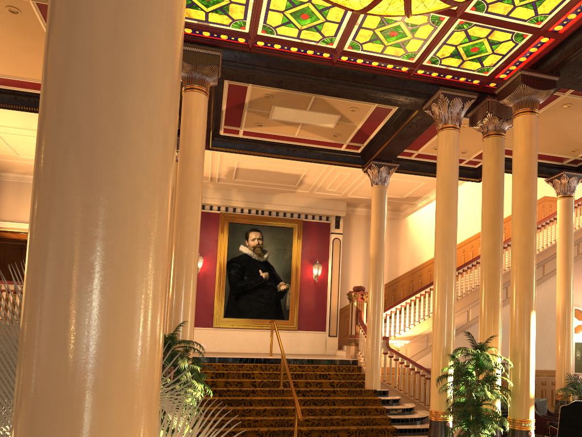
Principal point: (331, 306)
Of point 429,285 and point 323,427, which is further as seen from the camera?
point 429,285

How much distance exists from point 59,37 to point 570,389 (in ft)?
37.1

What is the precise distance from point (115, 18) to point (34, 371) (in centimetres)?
89

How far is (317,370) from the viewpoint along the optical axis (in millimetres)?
11131

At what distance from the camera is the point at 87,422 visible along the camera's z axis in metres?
1.17

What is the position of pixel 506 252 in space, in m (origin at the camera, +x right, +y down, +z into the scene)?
(6.01, -1.83, 16.88)

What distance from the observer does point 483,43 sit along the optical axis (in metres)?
6.98

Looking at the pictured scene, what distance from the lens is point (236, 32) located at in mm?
6853

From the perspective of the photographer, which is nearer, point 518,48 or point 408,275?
point 518,48

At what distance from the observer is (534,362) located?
277 inches

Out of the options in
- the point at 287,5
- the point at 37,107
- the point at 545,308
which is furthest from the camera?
the point at 545,308

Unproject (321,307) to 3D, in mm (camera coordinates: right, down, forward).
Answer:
(-266, 28, 15475)

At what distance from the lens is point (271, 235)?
49.9 feet

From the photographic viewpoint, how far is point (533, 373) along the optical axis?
701cm

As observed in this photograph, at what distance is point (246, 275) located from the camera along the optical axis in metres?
14.9

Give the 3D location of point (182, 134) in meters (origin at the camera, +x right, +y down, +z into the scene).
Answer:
(-2.07, -2.37, 6.83)

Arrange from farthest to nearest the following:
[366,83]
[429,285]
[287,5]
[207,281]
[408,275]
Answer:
1. [408,275]
2. [207,281]
3. [429,285]
4. [366,83]
5. [287,5]

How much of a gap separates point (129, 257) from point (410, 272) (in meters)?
15.7

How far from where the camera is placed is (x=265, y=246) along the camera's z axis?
15124mm

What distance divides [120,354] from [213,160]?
468 inches

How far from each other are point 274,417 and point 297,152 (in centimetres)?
572

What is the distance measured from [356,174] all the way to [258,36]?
248 inches
